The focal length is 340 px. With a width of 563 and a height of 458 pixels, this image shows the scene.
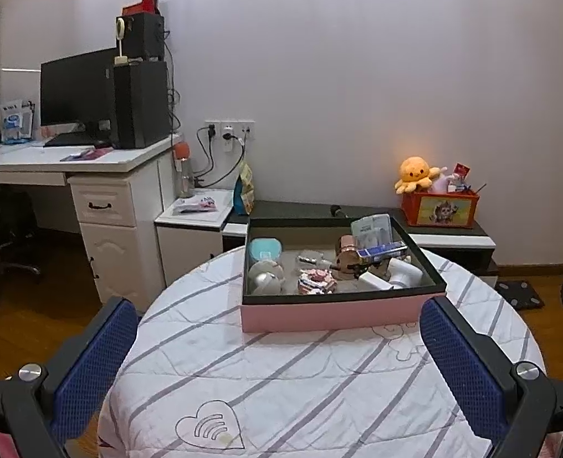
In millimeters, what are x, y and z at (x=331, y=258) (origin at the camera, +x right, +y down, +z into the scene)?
(89, 53, 613)

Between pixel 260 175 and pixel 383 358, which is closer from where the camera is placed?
pixel 383 358

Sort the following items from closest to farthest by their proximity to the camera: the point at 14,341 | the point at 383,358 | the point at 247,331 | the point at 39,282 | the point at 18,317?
the point at 383,358 < the point at 247,331 < the point at 14,341 < the point at 18,317 < the point at 39,282

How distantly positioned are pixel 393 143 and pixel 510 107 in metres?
0.683

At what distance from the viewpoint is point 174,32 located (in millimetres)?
1405

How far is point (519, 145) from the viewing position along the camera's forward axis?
4.704 ft

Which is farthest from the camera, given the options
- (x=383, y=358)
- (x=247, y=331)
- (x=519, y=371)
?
(x=247, y=331)

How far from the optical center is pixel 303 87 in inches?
57.80

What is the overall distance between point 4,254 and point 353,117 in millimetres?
2121

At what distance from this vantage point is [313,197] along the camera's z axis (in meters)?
1.684

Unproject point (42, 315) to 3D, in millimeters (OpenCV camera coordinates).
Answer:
(-1182, 459, 1366)

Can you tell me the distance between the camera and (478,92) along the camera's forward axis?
1.365 meters

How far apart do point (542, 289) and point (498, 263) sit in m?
0.352

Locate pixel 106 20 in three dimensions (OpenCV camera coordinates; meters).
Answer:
(-0.938, -1.090, 1.396)

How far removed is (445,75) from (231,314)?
1.481 metres

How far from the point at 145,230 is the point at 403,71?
134.4 cm

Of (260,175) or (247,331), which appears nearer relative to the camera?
(247,331)

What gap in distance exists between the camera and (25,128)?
1.654 metres

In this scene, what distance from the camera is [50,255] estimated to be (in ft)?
6.097

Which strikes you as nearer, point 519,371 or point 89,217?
point 519,371

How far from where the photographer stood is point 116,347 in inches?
3.72

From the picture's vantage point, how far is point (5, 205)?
140.3cm

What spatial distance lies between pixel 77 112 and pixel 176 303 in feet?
4.895
